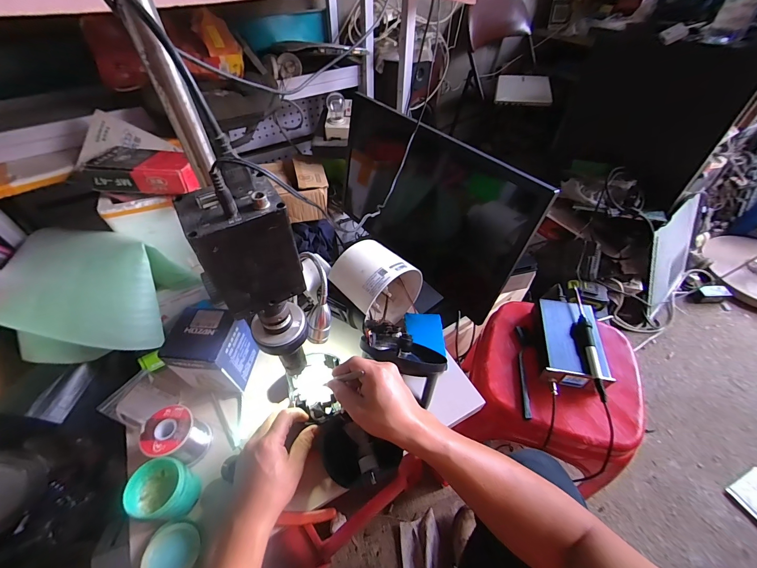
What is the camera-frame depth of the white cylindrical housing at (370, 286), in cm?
56.6
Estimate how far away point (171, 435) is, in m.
0.414
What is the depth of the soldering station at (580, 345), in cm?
57.6
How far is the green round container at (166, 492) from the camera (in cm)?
39.9
